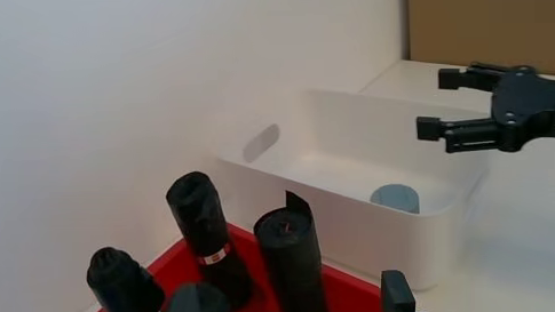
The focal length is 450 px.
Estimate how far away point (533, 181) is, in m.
0.595
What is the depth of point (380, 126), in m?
0.600
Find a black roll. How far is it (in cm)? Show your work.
Position in the image: (285, 233)
Endpoints: (273, 290), (321, 278)
Size in pixels = √((321 - 273)² + (290 - 278)²) = 49 px
Physical size ≈ 3.8 cm
Distance from the camera = focal length · physical size / size in pixels = 450 · 3.8 / 49 = 34.9 cm
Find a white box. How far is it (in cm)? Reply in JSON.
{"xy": [333, 145], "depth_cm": 66.8}
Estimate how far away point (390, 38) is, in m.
0.942
